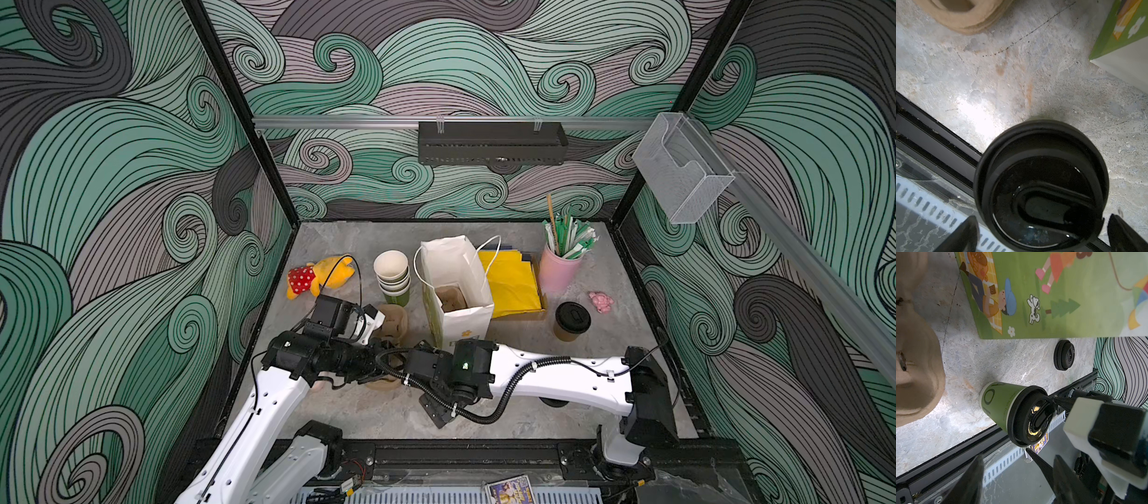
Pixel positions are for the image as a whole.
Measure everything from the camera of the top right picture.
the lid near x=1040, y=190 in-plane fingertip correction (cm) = left by 0, then up by 2
